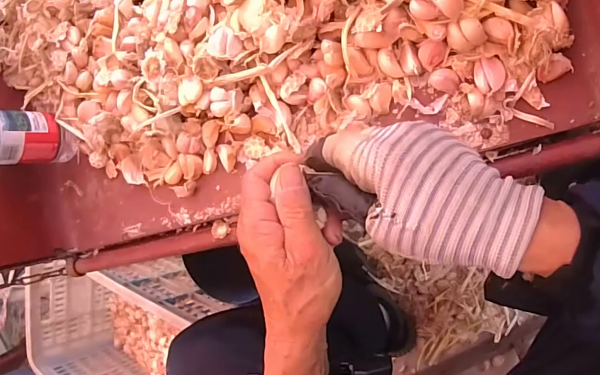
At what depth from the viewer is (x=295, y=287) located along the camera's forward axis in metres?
0.26

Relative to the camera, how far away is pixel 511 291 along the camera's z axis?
25.3cm

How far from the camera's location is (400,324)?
0.70 m

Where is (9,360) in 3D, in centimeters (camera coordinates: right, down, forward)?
(-83.9, 50.3, 98.1)

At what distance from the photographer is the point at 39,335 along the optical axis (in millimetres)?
858

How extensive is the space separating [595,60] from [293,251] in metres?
0.26

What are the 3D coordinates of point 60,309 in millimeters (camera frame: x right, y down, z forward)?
(-582, 298, 915)

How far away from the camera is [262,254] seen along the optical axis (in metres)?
0.26

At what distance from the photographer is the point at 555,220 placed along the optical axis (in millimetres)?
207

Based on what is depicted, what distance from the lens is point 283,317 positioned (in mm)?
258

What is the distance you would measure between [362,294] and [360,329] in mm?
73

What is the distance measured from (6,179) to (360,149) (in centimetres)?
43.5

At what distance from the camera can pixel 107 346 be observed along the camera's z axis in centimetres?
101.8

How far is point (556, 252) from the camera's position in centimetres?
20.5

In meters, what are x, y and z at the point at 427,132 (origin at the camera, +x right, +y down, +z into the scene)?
(0.072, -0.031, 0.240)
